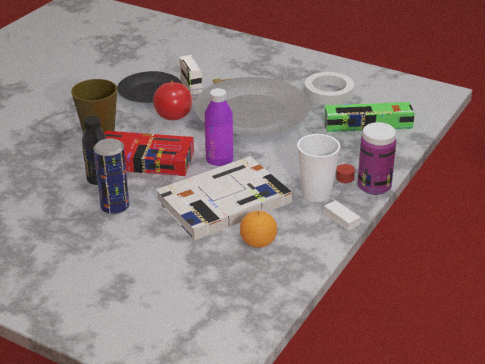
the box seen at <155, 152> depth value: 1.75 metres
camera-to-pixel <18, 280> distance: 1.50 metres
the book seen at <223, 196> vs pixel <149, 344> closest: pixel <149, 344>
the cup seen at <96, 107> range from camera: 1.79 metres
